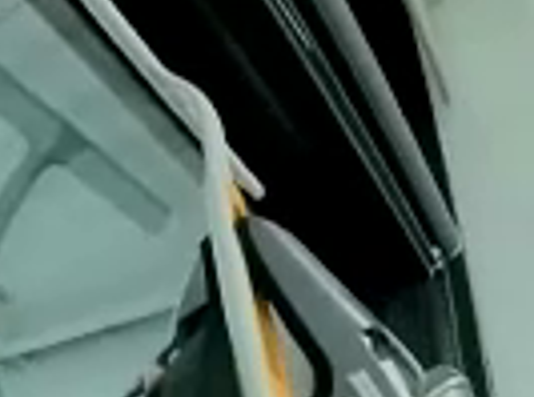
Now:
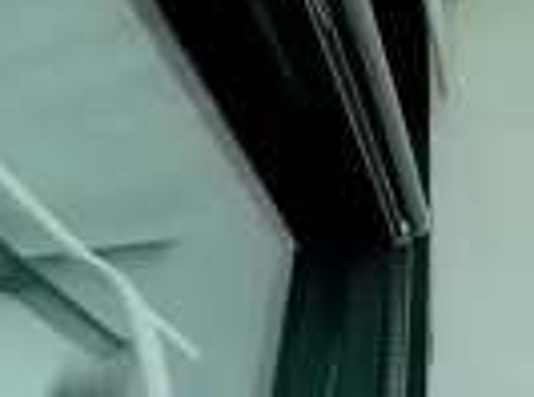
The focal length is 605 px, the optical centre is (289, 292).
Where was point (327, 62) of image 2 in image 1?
[320, 90]
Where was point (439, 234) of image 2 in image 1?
[473, 252]
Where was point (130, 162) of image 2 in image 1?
[140, 230]
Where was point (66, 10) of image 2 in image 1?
[46, 90]
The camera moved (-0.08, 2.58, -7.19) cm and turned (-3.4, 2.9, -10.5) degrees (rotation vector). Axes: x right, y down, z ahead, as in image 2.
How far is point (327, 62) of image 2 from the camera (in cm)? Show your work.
Match in image 1: (320, 90)
Lens distortion: too large to triangulate
Depth ≈ 59.6 cm
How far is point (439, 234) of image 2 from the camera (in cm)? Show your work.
Match in image 1: (473, 252)
Lens distortion: small
With the camera's turn undone = (473, 252) rotated by (3.4, -2.9, 10.5) degrees = (448, 248)
Disparity in y = 248 − 234 = 14 px
Pixels from centre = 248 − 292 = -44 px
Depth = (focal length × move down − pixels from centre × move ahead) / disparity = (605 × 2.58 − (-44) × (-7.19)) / 14 = (1560.9 − 316.36) / 14 = 1244.54 / 14 = 88.9 cm
